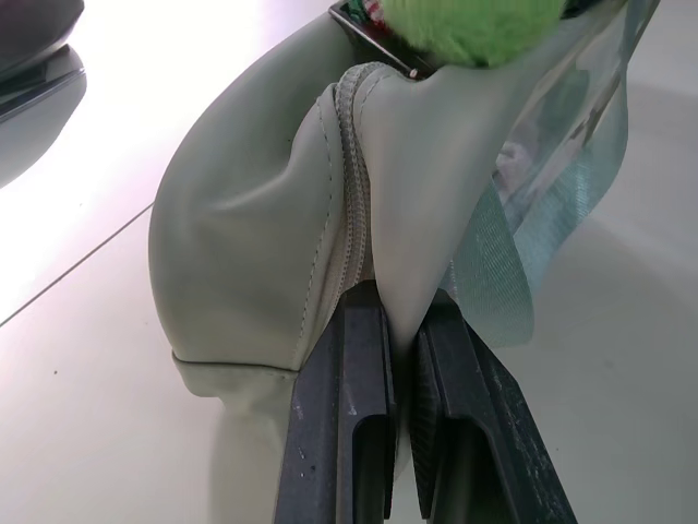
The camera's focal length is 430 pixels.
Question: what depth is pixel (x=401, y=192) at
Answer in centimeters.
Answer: The camera is 8.2 cm from pixel (x=401, y=192).

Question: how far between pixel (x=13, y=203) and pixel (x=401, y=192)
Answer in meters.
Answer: Straight line: 0.287 m.

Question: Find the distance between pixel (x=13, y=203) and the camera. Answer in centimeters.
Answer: I'd estimate 26.4 cm.

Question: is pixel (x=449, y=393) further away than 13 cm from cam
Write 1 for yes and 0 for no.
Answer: 0

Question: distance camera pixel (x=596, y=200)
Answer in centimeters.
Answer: Somewhere near 21.4 cm.

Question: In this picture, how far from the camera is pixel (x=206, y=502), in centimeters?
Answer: The camera is 17.9 cm from pixel (x=206, y=502).

